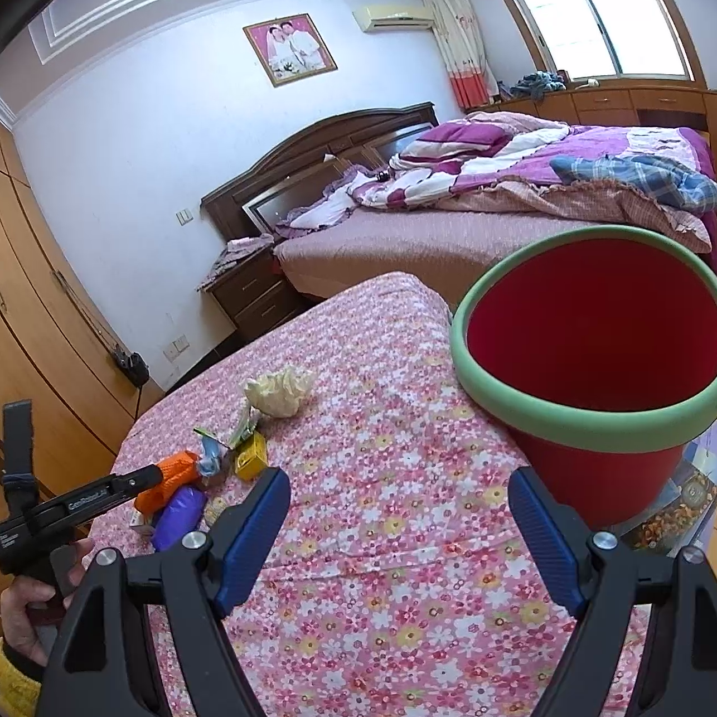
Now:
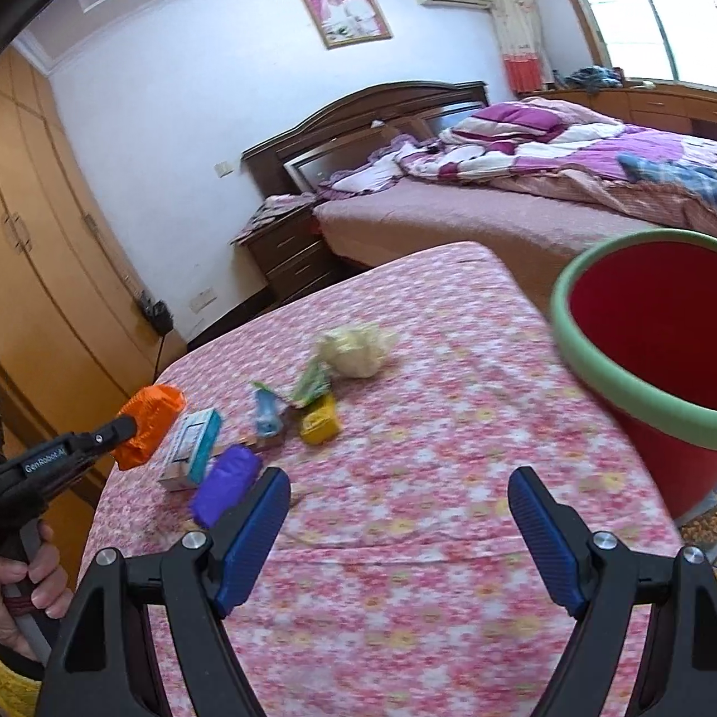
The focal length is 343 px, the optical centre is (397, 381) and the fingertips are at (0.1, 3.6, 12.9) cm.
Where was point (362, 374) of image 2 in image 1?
[284, 414]
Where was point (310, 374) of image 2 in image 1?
[244, 418]
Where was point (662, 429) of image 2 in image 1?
[556, 440]
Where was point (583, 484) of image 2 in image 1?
[465, 501]
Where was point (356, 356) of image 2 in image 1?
[275, 399]
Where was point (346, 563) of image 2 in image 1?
[267, 580]
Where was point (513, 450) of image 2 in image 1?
[404, 472]
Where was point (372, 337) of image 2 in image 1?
[286, 381]
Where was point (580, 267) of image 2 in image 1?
[486, 283]
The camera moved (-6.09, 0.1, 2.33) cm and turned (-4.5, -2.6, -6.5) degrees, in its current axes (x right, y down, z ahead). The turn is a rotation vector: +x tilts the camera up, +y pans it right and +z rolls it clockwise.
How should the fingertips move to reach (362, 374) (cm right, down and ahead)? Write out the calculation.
Match in image 1: (284, 414)
Lens distortion: too large to triangulate
Depth by eye ≈ 28.0 cm
Right of the camera = (x - centre x) × depth / focal length = (362 - 397) × 28.0 / 343 = -2.9 cm
Down from the camera = (y - centre y) × depth / focal length = (374 - 381) × 28.0 / 343 = -0.6 cm
Offset = (right, down, depth) - fingertips = (-2.9, -0.6, 28.0) - (0.1, 3.6, 12.9) = (-3.0, -4.2, 15.1) cm
Between the fingers? no
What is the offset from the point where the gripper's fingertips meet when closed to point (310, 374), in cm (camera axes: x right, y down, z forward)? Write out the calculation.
Match in image 1: (244, 418)
Lens distortion: too large to triangulate
Depth by eye ≈ 28.9 cm
Right of the camera ≈ -7.5 cm
Down from the camera ≈ -0.6 cm
Offset = (right, down, depth) - fingertips = (-7.5, -0.6, 28.9) - (0.1, 3.6, 12.9) = (-7.6, -4.2, 16.0) cm
Between the fingers? no
